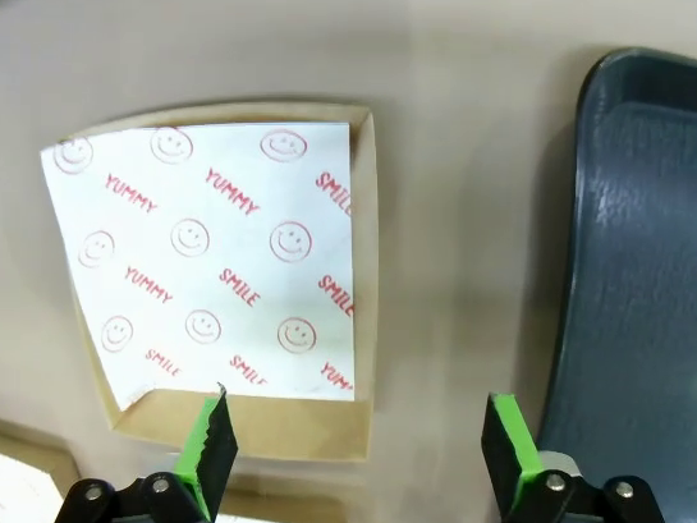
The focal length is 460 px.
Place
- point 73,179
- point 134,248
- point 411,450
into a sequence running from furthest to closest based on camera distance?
point 411,450, point 134,248, point 73,179

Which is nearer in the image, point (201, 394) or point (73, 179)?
point (73, 179)

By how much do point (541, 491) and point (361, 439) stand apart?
0.397 ft

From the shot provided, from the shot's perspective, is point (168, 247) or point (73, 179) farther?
point (168, 247)

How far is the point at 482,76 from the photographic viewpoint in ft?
0.535

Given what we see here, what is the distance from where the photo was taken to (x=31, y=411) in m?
0.243

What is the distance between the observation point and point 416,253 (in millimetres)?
187

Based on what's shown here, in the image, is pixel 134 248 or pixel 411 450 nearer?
pixel 134 248

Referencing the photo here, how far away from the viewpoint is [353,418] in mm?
204

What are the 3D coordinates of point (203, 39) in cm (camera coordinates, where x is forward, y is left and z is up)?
(16.9, 5.9, 9.1)

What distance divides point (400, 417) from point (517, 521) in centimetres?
13.7

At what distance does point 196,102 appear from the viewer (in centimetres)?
17.8

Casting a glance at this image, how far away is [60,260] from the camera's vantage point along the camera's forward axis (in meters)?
0.207

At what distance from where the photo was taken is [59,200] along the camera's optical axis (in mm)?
163

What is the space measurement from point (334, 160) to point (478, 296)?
0.266ft

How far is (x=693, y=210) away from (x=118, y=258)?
0.258 meters

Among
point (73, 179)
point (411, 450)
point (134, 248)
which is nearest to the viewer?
point (73, 179)

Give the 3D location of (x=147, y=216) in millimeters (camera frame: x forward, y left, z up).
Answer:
(186, 86, 20)

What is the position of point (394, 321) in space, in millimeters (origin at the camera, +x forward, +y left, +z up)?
(196, -20, -26)

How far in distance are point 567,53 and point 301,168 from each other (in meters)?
0.116

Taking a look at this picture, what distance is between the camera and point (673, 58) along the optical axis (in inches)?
5.24

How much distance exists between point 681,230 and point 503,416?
5.30 inches

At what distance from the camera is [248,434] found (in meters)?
0.202
